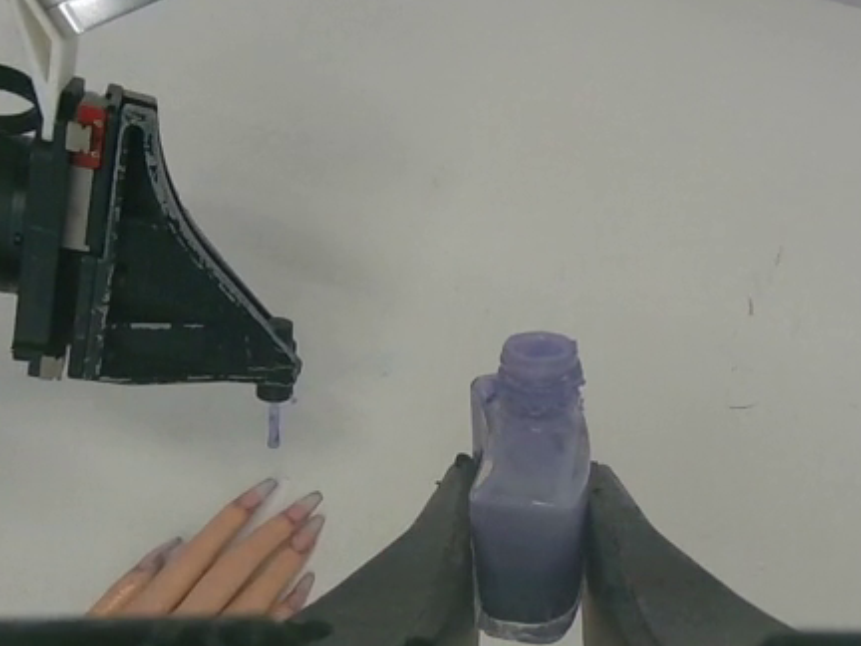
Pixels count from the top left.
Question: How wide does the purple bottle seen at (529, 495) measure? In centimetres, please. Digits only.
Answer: 1.6

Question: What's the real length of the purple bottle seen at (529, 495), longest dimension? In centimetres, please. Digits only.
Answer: 4.7

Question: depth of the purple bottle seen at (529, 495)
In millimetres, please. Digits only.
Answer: 109

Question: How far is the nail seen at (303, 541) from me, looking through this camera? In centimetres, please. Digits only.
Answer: 40.7

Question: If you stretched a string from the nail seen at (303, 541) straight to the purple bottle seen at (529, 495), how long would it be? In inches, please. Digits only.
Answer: 13.0

